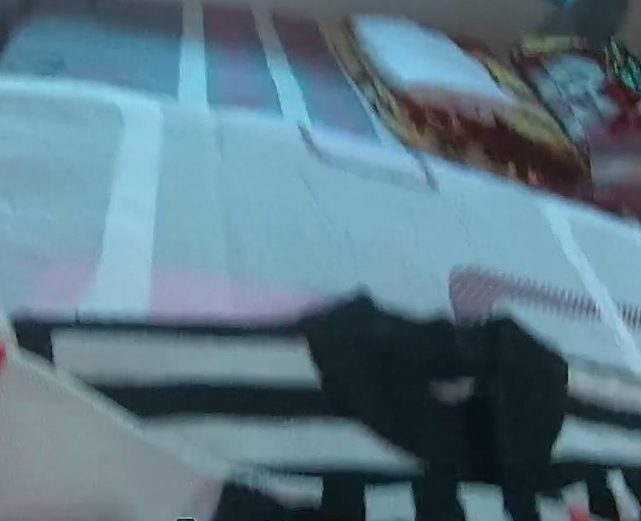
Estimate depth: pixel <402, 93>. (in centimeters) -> The camera is 126.4 cm from pixel <402, 93>.
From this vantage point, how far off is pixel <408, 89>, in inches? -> Close to 49.4 in.
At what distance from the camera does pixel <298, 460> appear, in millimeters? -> The camera is 217 mm from pixel <298, 460>.
